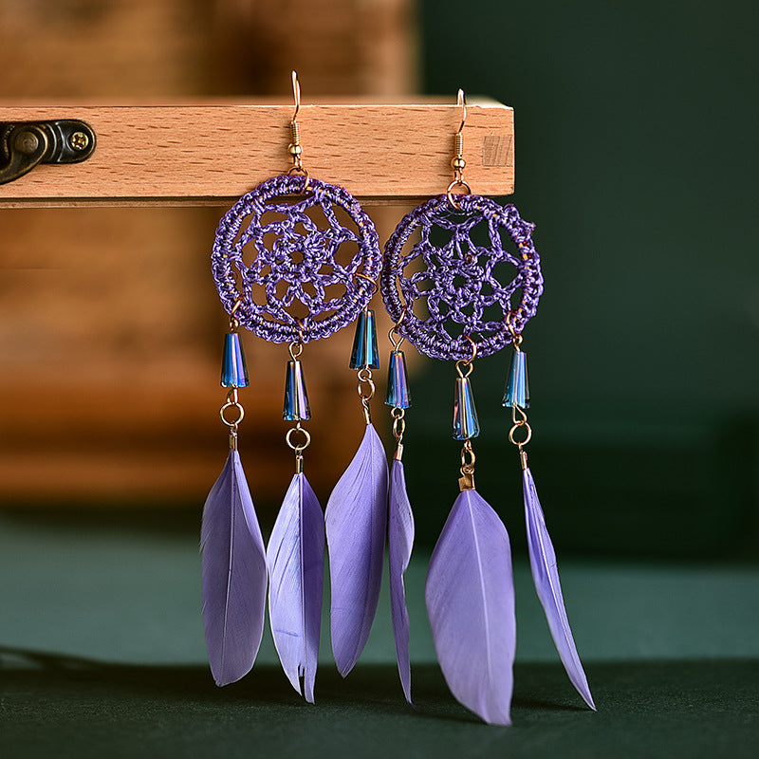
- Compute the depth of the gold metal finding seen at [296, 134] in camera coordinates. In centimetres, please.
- About 29.6 cm
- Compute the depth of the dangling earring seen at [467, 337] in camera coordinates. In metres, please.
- About 0.301 m
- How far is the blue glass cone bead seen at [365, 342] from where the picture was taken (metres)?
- About 0.303 m
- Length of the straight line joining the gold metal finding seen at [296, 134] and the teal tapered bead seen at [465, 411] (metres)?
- About 0.061 m
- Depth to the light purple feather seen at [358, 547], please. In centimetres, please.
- About 30.7 cm
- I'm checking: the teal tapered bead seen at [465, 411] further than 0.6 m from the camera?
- No
